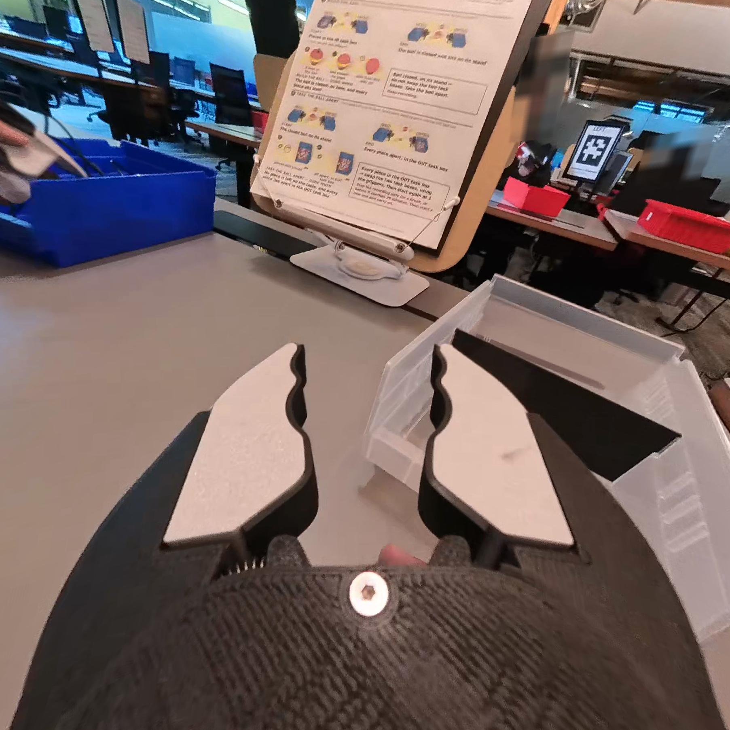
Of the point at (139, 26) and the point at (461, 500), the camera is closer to the point at (461, 500).
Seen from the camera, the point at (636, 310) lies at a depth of 297.2 cm.
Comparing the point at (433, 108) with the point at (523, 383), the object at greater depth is the point at (433, 108).
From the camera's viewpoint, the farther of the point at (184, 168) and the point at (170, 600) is the point at (184, 168).
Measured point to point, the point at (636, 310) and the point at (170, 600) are 390.4 cm apart.
